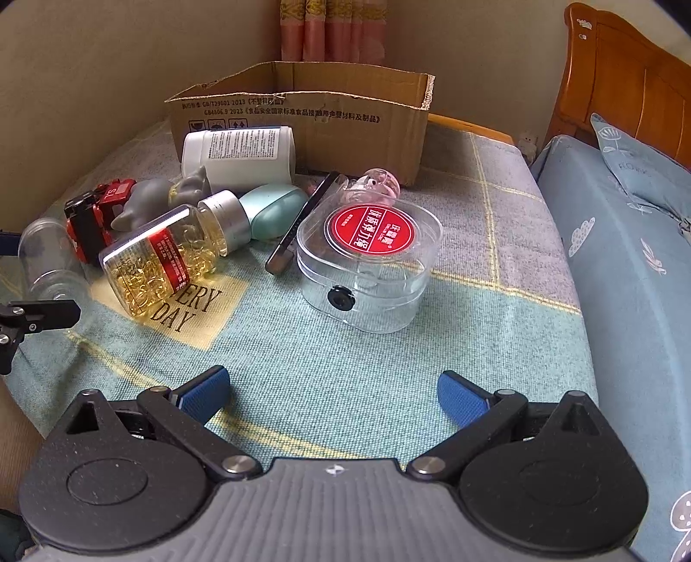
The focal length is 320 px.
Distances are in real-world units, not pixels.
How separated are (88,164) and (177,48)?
265 millimetres

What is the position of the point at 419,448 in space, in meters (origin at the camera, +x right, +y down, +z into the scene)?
(0.038, 0.069, 0.131)

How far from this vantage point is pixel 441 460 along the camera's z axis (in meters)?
0.06

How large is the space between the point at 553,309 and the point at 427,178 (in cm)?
17.1

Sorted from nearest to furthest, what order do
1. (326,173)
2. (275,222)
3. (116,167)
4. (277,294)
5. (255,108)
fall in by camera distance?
1. (277,294)
2. (275,222)
3. (255,108)
4. (326,173)
5. (116,167)

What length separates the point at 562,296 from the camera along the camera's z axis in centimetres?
19.5

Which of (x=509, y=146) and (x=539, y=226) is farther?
(x=509, y=146)

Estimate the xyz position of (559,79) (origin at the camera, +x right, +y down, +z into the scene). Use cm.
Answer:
(91.7, -89.3, 84.3)

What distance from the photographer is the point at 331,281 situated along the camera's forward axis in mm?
162

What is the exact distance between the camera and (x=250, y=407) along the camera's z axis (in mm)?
142

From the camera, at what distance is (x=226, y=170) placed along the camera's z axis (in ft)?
0.70

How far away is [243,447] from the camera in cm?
12.9

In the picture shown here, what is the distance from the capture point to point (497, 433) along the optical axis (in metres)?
0.07

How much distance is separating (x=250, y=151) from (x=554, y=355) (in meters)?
0.24

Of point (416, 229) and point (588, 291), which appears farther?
point (588, 291)

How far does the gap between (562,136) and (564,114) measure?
107 mm

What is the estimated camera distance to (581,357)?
162 mm
